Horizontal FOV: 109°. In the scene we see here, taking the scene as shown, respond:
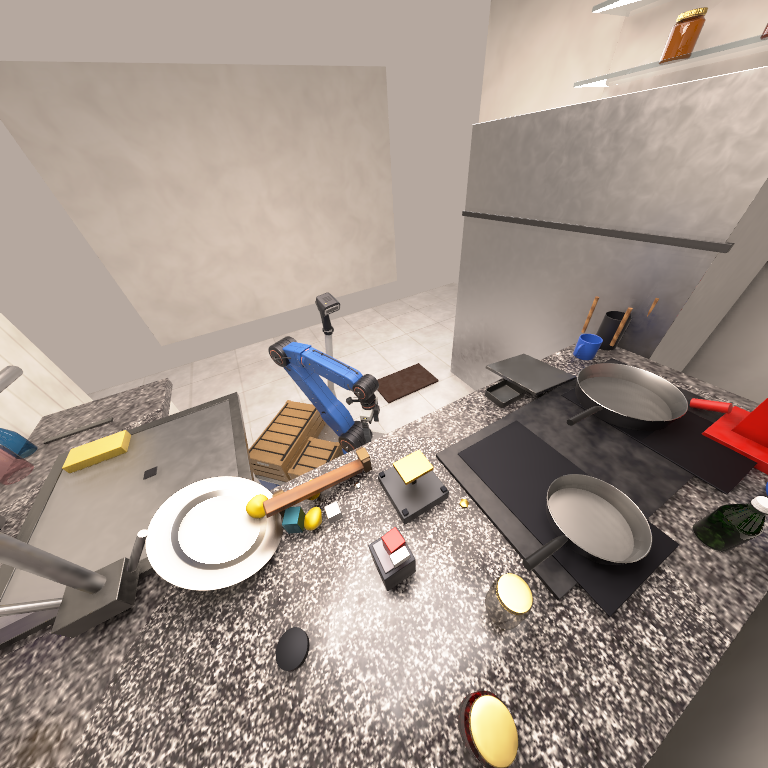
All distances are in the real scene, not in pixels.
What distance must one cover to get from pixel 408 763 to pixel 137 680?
57.9cm

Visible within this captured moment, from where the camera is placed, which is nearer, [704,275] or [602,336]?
[704,275]

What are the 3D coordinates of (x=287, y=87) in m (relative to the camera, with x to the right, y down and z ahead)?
(-1.075, -3.302, 3.017)

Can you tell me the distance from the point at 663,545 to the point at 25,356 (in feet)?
8.913

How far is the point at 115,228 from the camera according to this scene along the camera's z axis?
2.966 metres

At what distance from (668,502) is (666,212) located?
108.1 cm

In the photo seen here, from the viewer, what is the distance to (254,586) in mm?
691

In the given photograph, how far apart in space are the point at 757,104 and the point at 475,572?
1.582m

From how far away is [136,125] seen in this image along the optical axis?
266.8 centimetres

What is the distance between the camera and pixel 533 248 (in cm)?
156.2

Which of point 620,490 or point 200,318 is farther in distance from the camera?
point 200,318

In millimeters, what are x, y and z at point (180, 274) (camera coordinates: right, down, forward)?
(-2585, -1391, 3442)

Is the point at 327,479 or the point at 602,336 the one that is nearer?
the point at 327,479

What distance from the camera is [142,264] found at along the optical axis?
3223mm

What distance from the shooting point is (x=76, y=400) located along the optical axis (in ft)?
5.339

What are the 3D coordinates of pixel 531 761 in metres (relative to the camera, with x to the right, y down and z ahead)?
(0.251, 0.644, 0.462)

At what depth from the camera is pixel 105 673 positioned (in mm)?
590

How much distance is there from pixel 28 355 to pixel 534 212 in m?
2.817

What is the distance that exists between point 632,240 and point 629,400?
0.710 meters

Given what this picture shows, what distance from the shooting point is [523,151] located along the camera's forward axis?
4.664ft

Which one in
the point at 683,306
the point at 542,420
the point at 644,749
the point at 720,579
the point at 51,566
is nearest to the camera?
the point at 644,749

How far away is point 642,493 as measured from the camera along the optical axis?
77.3 cm

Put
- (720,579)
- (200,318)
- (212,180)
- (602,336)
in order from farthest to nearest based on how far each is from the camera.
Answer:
(200,318), (212,180), (602,336), (720,579)
